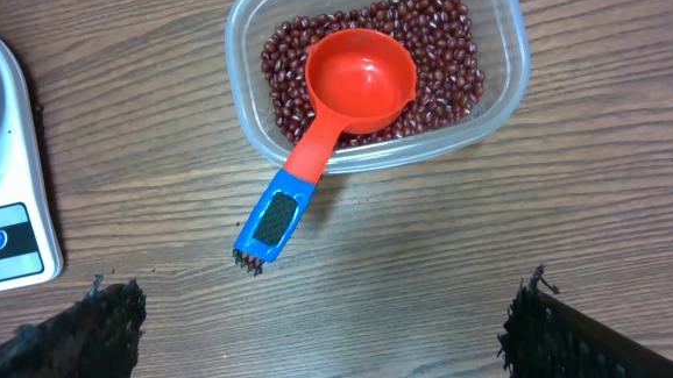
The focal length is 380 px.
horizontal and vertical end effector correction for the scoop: Right 0.018 m, up 0.028 m.
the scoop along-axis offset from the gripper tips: 0.173 m.
